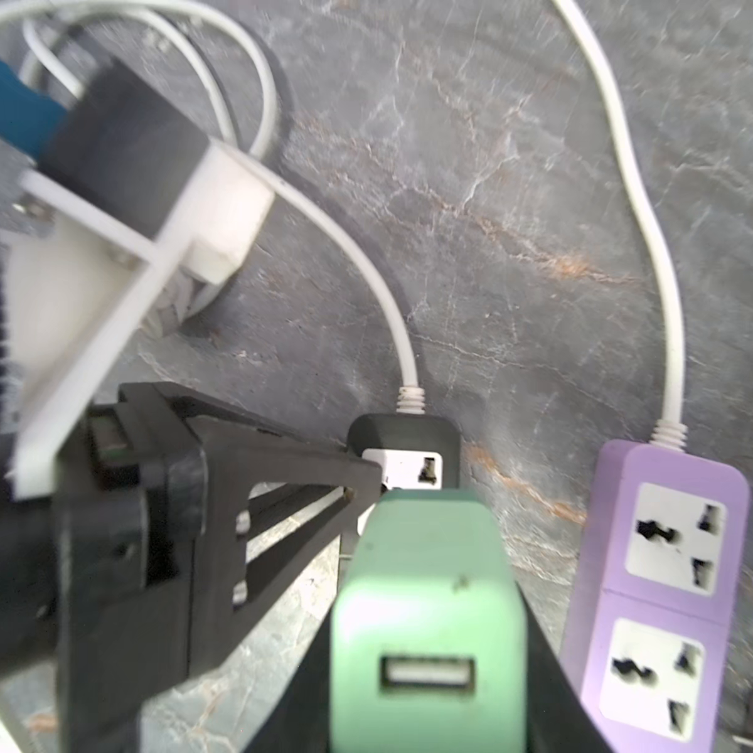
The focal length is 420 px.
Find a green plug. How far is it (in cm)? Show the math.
Position in the image: (429, 618)
Opposite edges: (331, 621), (526, 621)
Size in pixels = 526 - 331 = 195 px
Physical size: about 2.6 cm
Distance from the camera = focal length * physical size / size in pixels = 420 * 2.6 / 195 = 5.6 cm
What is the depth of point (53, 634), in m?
0.097
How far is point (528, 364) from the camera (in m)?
0.210
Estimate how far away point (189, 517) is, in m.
0.102
